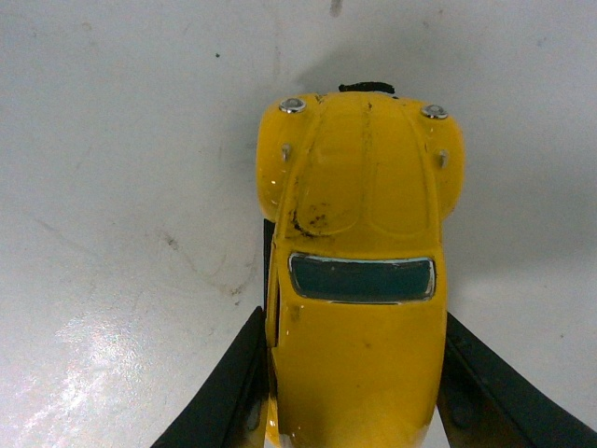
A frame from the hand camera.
- Compare the depth of point <133, 213> and point <381, 277>; which is closer to the camera?
= point <381, 277>
- What's the depth to point <157, 273>? [centimeters] Number only.
= 10.7
- Am I right that point <246, 175> is closer to the camera than point <312, 400>, or not?
= nope
- From this vantage point, how far off is point <484, 288>? [centimeters] Number only.
= 12.0
- depth from camera for point <264, 213>
[centimeters] Number only.
= 8.6
